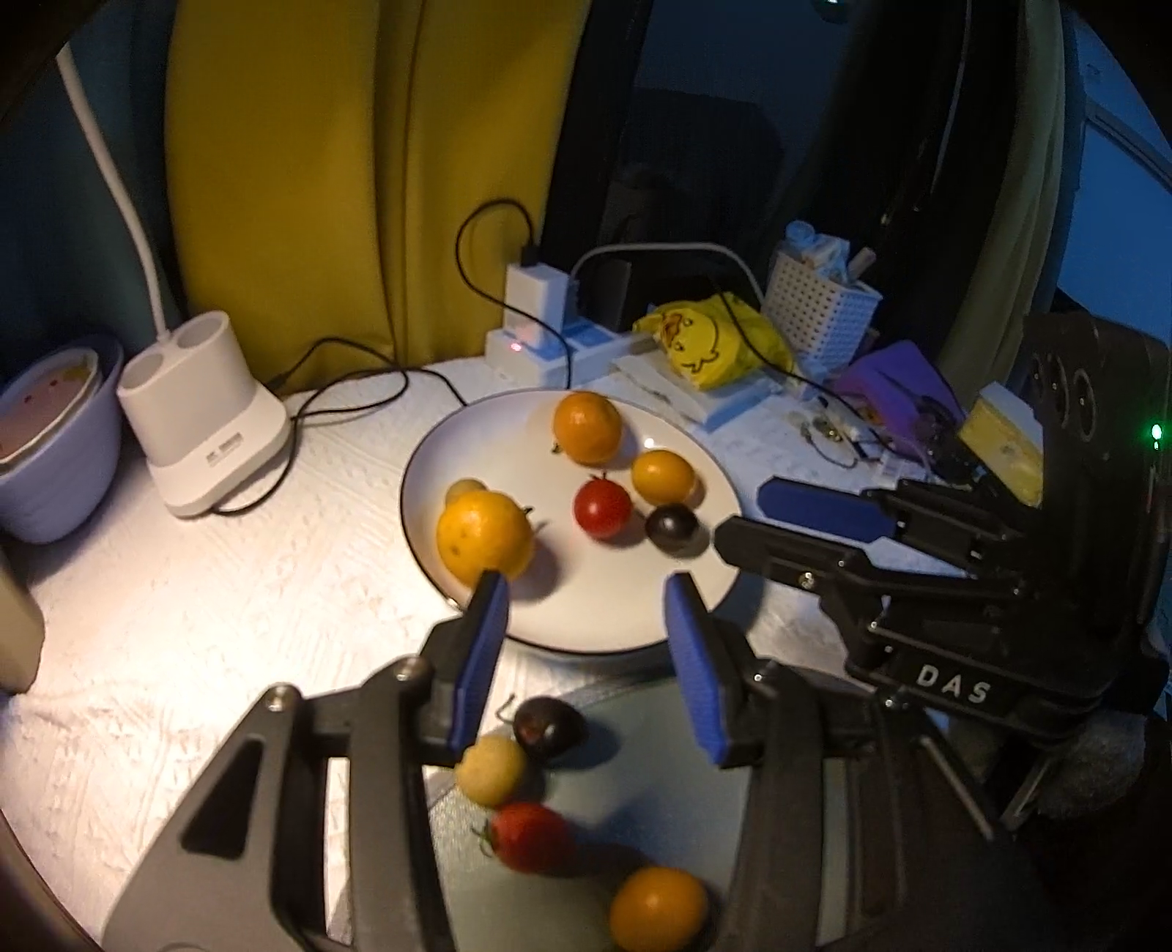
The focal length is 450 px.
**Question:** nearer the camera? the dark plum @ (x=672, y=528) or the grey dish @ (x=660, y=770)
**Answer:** The grey dish

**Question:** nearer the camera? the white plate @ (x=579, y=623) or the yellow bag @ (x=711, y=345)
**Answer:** The white plate

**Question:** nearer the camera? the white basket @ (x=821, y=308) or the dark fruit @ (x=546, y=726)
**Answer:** The dark fruit

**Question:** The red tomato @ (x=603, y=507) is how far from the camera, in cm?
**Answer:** 22 cm

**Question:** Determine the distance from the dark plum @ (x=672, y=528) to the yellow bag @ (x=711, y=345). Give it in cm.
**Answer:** 17 cm

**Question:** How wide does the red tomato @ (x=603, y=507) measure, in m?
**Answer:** 0.03 m

